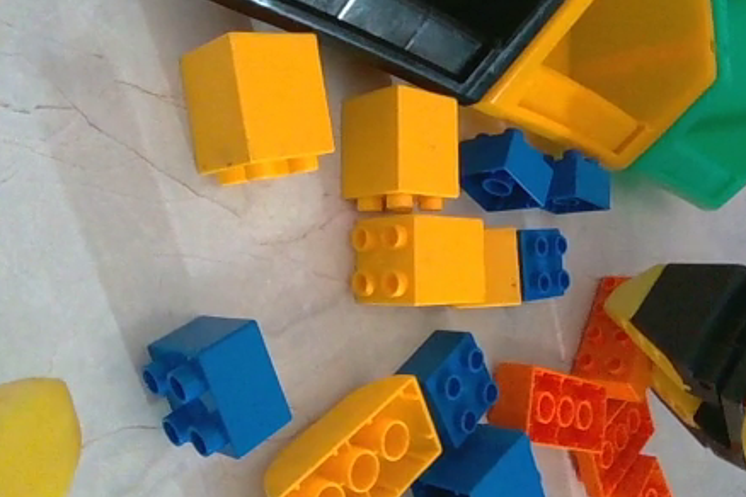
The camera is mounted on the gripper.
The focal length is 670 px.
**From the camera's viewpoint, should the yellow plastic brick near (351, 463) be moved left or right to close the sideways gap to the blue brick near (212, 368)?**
Left

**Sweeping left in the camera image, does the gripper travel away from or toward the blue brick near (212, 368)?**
Toward

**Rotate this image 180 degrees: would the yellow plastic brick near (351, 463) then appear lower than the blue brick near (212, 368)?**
No

